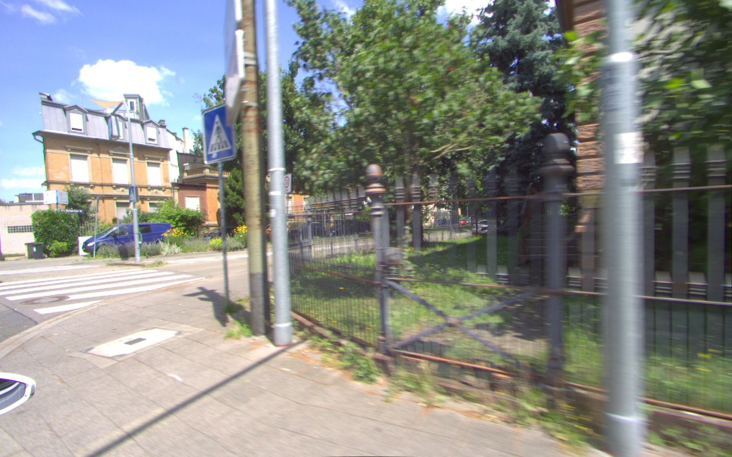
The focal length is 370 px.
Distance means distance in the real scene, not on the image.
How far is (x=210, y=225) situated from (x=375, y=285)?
1282 inches

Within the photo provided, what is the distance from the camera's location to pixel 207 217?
3501cm

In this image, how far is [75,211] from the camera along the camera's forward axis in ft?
76.9

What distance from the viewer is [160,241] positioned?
20378 mm

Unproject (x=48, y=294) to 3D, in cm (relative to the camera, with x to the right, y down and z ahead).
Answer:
(-696, 125, 820)

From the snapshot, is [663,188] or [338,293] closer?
[663,188]

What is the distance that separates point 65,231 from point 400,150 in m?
25.8

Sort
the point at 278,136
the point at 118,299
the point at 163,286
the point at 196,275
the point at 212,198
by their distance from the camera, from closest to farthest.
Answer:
the point at 278,136
the point at 118,299
the point at 163,286
the point at 196,275
the point at 212,198

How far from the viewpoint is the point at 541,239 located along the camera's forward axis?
31.0ft

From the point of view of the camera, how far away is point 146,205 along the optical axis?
30.5 meters

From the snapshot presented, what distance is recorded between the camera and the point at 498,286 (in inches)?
245

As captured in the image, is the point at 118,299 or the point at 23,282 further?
the point at 23,282

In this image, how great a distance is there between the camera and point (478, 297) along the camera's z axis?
5.55 meters

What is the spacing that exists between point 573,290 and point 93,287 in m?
10.3

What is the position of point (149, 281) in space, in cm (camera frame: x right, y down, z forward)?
(-585, 118, 1008)

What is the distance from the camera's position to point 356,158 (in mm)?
5030

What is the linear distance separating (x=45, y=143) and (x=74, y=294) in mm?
24490

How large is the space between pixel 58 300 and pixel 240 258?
8433 mm

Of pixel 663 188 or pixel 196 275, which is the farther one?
pixel 196 275

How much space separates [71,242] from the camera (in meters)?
23.1

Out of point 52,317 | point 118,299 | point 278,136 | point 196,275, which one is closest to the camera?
point 278,136

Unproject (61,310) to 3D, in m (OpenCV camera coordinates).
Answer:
(-5.61, 1.33, 6.88)

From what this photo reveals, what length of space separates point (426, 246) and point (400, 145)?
8.75m
